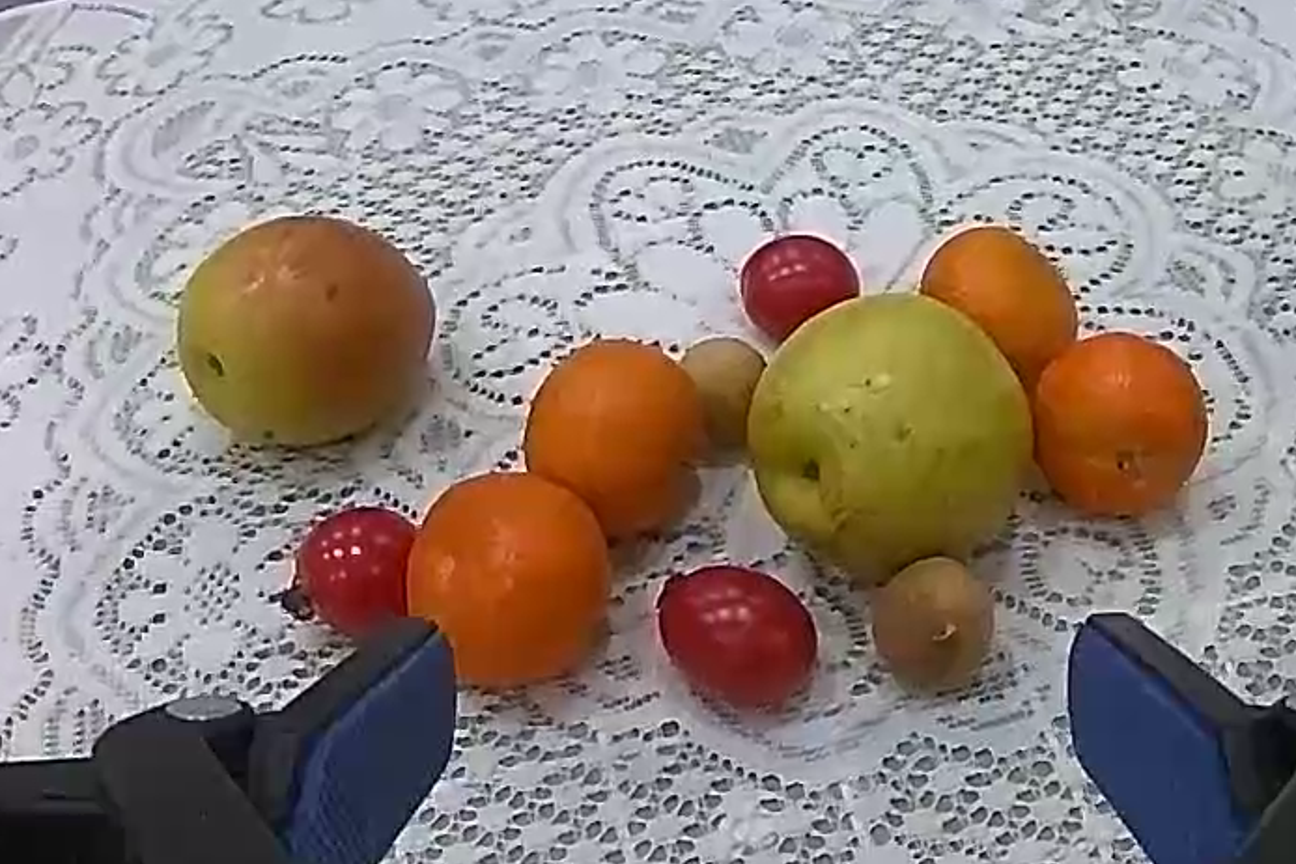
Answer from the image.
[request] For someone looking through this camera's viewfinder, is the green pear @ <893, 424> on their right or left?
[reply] right
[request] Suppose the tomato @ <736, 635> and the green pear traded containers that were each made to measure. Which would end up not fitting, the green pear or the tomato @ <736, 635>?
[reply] the green pear
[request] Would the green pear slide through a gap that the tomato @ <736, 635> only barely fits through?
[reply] no
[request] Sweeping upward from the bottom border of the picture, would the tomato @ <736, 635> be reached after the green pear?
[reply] no
